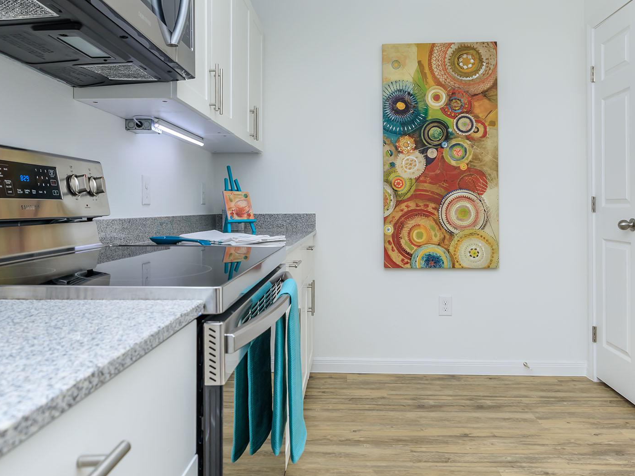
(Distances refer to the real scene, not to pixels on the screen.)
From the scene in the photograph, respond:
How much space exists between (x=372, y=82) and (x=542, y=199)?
4.08ft

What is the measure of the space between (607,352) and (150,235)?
2441 millimetres

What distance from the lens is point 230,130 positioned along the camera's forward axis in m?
2.26

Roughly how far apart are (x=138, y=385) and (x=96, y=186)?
3.89 feet

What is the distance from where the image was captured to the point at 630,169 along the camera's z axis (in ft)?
8.32

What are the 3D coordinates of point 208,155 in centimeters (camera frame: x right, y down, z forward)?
(-64, -49, 308)

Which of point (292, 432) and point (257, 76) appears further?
point (257, 76)

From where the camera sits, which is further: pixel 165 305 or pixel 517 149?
pixel 517 149

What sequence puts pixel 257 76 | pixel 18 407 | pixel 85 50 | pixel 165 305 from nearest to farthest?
pixel 18 407, pixel 165 305, pixel 85 50, pixel 257 76

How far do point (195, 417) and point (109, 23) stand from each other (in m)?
0.82

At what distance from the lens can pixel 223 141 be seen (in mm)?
2679

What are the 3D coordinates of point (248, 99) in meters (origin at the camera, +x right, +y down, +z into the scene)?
(-0.35, -0.72, 2.65)

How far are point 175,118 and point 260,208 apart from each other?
1.28 meters

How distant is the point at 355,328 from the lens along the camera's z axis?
10.6 feet

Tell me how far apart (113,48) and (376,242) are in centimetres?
218

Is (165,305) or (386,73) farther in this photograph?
(386,73)

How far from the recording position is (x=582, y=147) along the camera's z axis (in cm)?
303

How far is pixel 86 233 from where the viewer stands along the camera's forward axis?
1.61 meters

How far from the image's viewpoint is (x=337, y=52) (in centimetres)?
314

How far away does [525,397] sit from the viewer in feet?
9.03

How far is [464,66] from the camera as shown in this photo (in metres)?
3.04

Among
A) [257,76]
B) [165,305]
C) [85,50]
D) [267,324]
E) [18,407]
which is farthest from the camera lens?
[257,76]

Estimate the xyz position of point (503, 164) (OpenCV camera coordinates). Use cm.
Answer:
(112, -45, 309)
